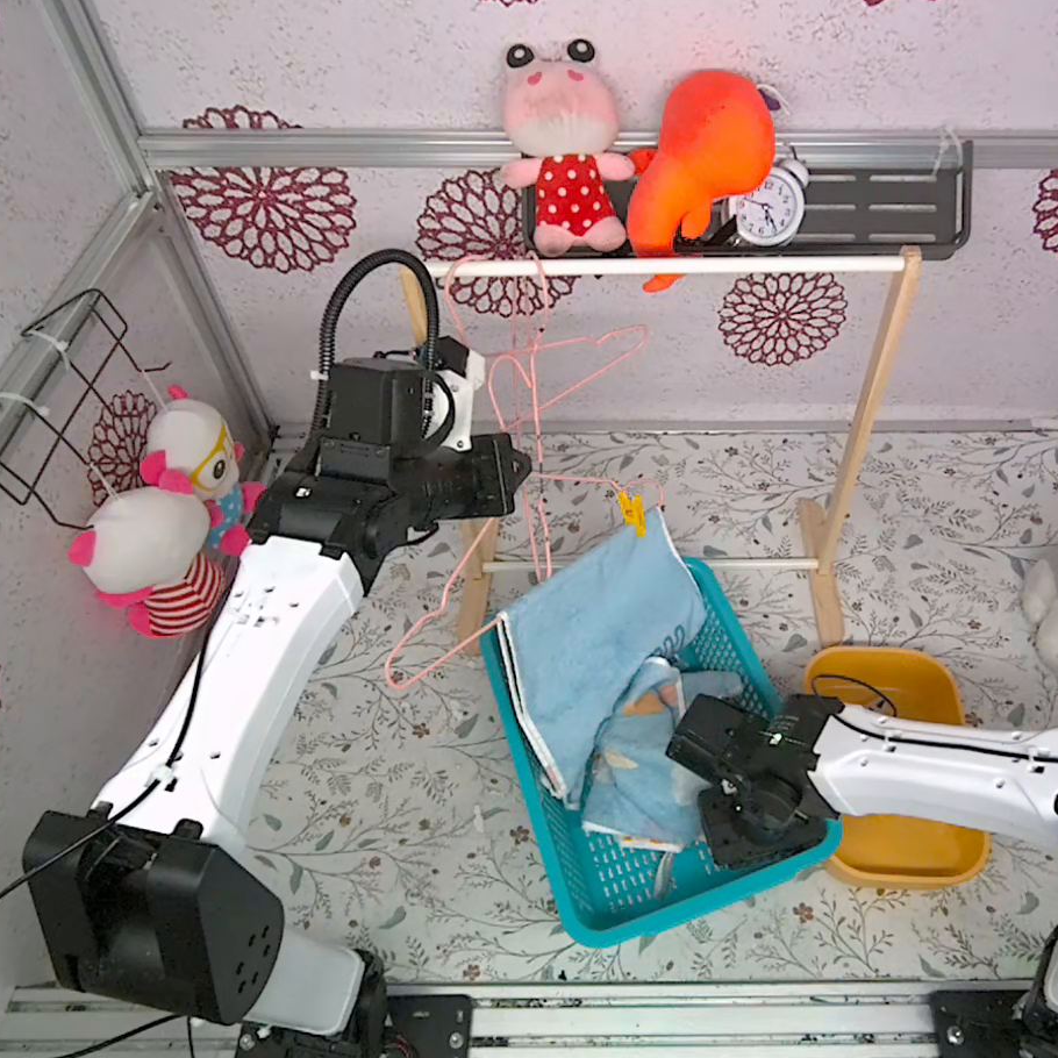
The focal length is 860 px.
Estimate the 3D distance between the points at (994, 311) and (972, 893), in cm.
72.3
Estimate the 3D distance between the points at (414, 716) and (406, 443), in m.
0.45
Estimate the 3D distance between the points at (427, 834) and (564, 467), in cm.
51.2
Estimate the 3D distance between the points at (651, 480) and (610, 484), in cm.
5.6
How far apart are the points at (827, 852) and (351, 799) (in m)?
0.48
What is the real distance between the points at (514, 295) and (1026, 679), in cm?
77.5
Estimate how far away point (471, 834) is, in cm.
87.8
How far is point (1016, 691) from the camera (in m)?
0.98
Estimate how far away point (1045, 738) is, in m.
0.51
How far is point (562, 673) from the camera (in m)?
0.84
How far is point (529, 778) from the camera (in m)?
0.81
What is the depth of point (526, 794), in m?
0.80
